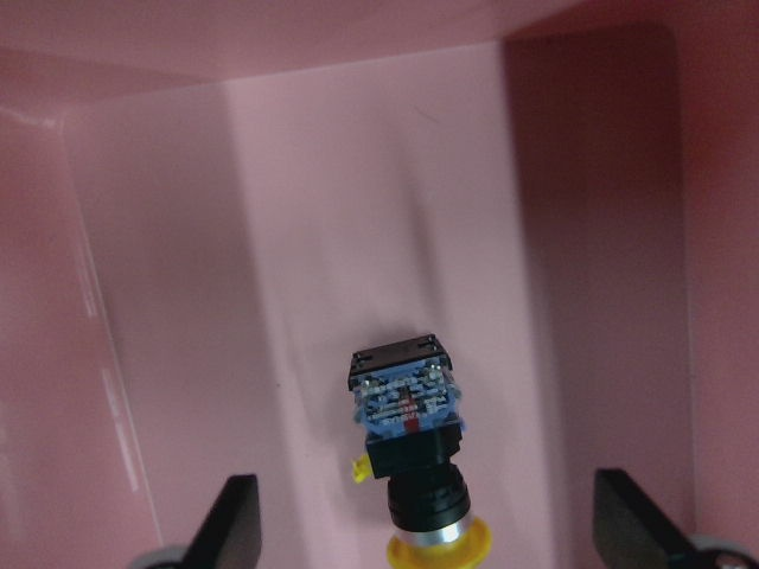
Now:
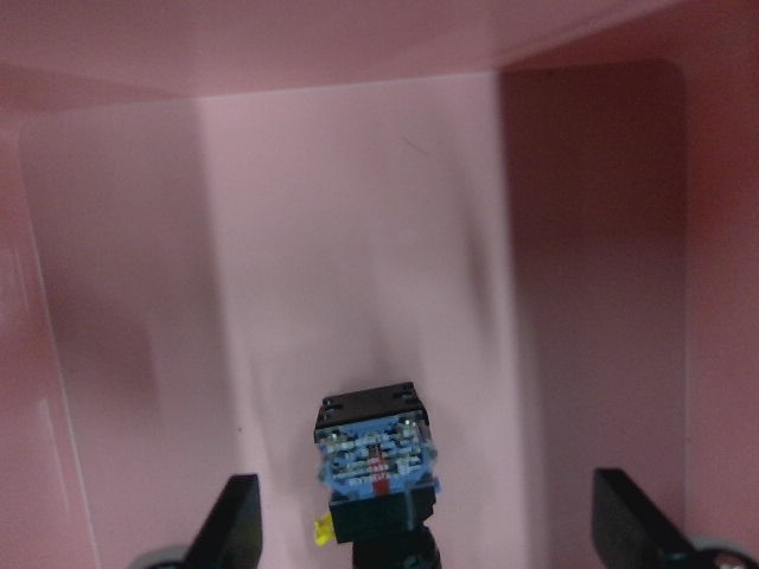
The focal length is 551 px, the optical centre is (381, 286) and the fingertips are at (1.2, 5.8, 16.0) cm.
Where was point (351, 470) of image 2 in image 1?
[384, 412]
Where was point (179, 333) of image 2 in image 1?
[218, 300]
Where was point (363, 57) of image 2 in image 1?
[377, 34]
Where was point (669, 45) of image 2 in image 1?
[658, 7]
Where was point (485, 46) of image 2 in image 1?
[488, 17]
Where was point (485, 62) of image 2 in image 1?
[489, 32]
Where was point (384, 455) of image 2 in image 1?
[414, 397]
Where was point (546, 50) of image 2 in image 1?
[544, 18]
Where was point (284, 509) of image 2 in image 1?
[321, 457]
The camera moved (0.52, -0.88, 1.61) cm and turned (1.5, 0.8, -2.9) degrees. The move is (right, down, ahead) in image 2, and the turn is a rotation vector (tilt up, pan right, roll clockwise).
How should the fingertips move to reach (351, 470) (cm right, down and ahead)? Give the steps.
In image 1: (384, 412)
Lens distortion: small
With the camera's turn undone = (384, 412) rotated by (-1.5, -0.8, 2.9) degrees = (370, 427)
Shift in y = 427 - 470 = -43 px
Pixels from centre = 427 - 286 = 141 px
Depth = (focal length * move down - pixels from centre * move ahead) / shift = (551 * (-0.88) - 141 * 1.61) / (-43) = (-484.88 - 227.01) / (-43) = -711.89 / (-43) = 16.6 cm
Right of the camera = (x - centre x) * depth / focal length = (351 - 381) * 16.6 / 551 = -0.9 cm
Down from the camera = (y - centre y) * depth / focal length = (470 - 286) * 16.6 / 551 = 5.5 cm
From the fingertips = (right, down, depth) - fingertips = (-0.9, 5.5, 16.6) - (1.2, 5.8, 16.0) = (-2.1, -0.3, 0.6) cm
Between the fingers? maybe
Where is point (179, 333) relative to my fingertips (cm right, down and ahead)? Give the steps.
In image 1: (218, 300)
Lens distortion: small
With the camera's turn undone = (218, 300) rotated by (-1.5, -0.8, 2.9) degrees = (209, 306)
Shift in x = 209 - 179 = 30 px
Pixels from centre = 209 - 381 = -172 px
Depth = (focal length * move right - pixels from centre * move ahead) / shift = (551 * 0.52 - (-172) * 1.61) / 30 = (286.52 - (-276.92)) / 30 = 563.44 / 30 = 18.8 cm
Right of the camera = (x - centre x) * depth / focal length = (179 - 381) * 18.8 / 551 = -6.9 cm
Down from the camera = (y - centre y) * depth / focal length = (333 - 286) * 18.8 / 551 = 1.6 cm
From the fingertips = (right, down, depth) - fingertips = (-6.9, 1.6, 18.8) - (1.2, 5.8, 16.0) = (-8.1, -4.2, 2.8) cm
Between the fingers? no
